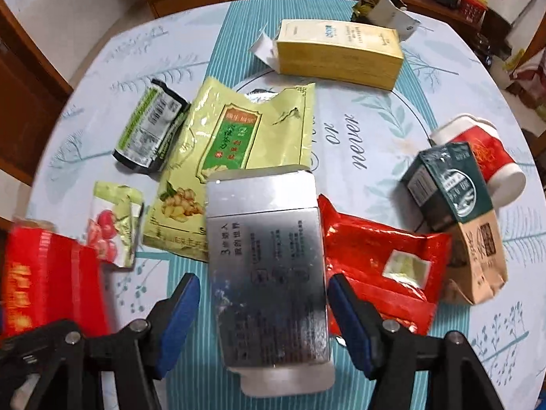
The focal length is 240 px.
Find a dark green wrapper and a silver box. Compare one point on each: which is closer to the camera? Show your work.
Dark green wrapper: pixel (148, 128), depth ≈ 17.7 cm
Silver box: pixel (267, 278), depth ≈ 11.6 cm
Compare the depths: 11.6 < 17.7
Closer to the camera: silver box
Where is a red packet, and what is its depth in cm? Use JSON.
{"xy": [381, 262], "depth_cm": 13.4}
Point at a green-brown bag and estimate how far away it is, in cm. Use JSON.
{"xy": [456, 210], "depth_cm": 11.3}
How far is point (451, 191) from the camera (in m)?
0.12
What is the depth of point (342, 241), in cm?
13.9
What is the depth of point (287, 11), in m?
0.25
